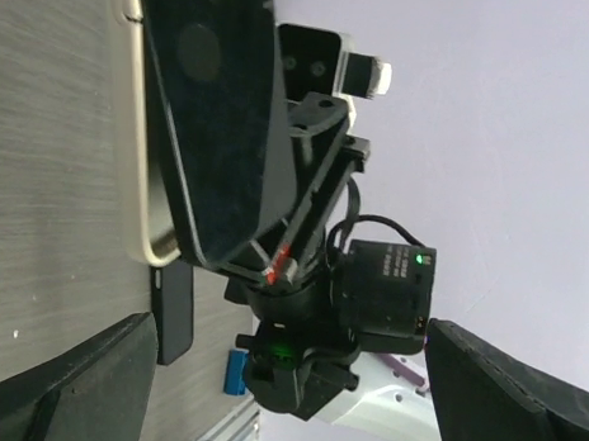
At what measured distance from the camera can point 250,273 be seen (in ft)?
0.764

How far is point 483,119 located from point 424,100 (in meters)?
0.093

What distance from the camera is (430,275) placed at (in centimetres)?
31.2

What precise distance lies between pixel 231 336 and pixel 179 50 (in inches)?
26.36

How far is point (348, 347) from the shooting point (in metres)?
0.343

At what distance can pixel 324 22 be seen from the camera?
905 mm

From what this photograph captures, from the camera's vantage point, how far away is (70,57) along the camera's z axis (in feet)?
1.411

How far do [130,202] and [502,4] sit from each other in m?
0.817

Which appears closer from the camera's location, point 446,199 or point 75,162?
point 75,162

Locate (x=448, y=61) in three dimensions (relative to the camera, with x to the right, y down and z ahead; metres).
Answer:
(0.236, -0.243, 0.852)

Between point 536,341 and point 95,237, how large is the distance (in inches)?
25.74

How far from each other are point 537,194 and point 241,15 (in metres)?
0.735

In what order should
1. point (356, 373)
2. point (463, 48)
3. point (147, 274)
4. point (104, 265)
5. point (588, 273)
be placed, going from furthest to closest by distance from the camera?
point (463, 48), point (588, 273), point (147, 274), point (104, 265), point (356, 373)

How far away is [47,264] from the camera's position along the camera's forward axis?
414 millimetres

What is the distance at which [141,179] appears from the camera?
16.8cm

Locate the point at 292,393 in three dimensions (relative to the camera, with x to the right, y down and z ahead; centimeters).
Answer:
(-0.1, 11.2, 34.8)

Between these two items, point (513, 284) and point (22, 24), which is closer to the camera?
point (22, 24)

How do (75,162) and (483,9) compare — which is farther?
(483,9)

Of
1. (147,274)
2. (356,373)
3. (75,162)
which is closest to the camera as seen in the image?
(356,373)

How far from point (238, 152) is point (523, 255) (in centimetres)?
72.7

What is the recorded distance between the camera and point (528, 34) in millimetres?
822

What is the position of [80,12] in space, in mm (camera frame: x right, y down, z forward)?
(-168, -163, 439)

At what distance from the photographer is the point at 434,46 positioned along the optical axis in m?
0.858
